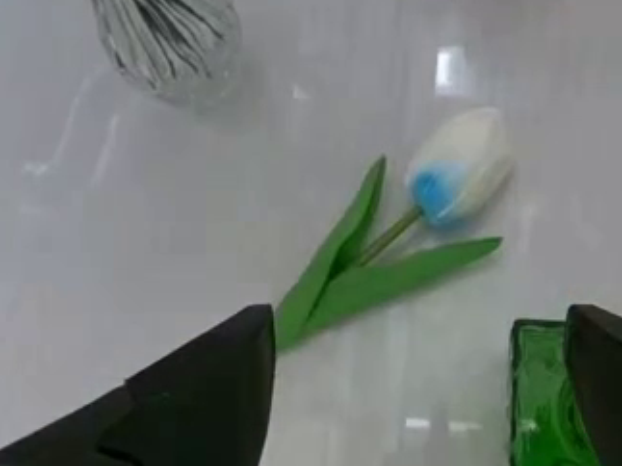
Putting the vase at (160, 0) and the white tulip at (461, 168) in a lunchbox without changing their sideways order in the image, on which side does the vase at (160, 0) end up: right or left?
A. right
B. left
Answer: B
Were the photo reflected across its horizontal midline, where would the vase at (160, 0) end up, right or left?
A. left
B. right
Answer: A
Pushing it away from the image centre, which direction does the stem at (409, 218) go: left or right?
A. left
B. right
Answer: B
